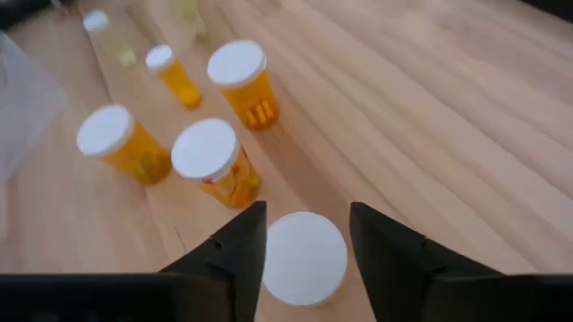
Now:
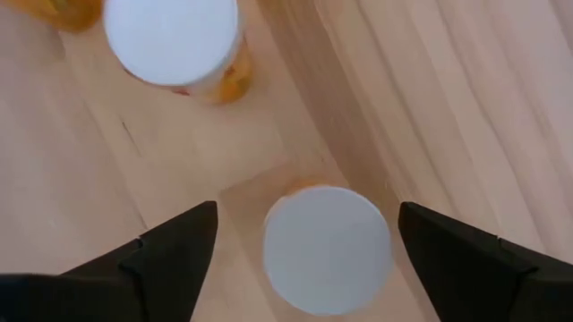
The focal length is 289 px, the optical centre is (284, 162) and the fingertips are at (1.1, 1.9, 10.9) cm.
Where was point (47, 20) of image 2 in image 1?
[138, 182]
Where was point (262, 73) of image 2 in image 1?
[267, 184]
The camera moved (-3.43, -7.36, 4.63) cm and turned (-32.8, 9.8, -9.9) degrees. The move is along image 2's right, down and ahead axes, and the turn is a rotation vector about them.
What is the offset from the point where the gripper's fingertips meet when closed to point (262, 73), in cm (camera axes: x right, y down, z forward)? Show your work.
Same point in image 1: (267, 184)
Lens distortion: small
With the camera's turn undone = (267, 184) rotated by (32.8, -9.8, 9.9) degrees = (221, -5)
Parallax in y = -5 − 73 = -78 px
Pixels from centre = -5 − 162 = -167 px
Depth = (focal length × move down − pixels from centre × move ahead) / parallax = (289 × (-7.36) − (-167) × 4.63) / (-78) = (-2127.04 − (-773.21)) / (-78) = -1353.83 / (-78) = 17.4 cm
Right of the camera = (x − centre x) × depth / focal length = (262 − 284) × 17.4 / 289 = -1.3 cm
Down from the camera = (y − centre y) × depth / focal length = (73 − 162) × 17.4 / 289 = -5.4 cm
Offset = (right, down, depth) − fingertips = (-1.3, -5.4, 17.4) − (1.1, 1.9, 10.9) = (-2.4, -7.3, 6.5) cm
Is that point where the fingertips would close? no
